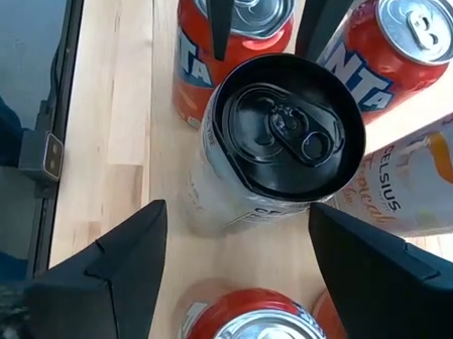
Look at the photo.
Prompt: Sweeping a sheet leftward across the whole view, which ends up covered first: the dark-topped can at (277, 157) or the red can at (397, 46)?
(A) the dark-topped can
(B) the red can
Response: (B) the red can

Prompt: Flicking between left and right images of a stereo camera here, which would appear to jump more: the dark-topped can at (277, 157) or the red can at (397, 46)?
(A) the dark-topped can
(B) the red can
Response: (A) the dark-topped can

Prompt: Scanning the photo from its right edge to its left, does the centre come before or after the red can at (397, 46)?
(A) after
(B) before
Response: (A) after

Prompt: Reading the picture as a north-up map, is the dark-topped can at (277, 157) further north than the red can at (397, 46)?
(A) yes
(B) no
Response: (B) no

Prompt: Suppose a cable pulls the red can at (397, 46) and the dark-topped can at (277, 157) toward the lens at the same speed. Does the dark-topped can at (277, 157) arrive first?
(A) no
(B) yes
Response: (B) yes

